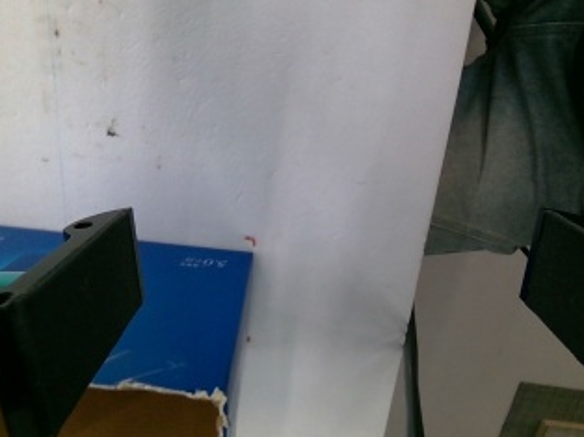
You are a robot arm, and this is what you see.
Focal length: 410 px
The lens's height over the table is 12.6 in.
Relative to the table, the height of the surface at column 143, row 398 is 6.7 in.
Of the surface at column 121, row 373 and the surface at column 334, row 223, the surface at column 121, row 373 is higher.
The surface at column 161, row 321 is 4.5 in above the table.
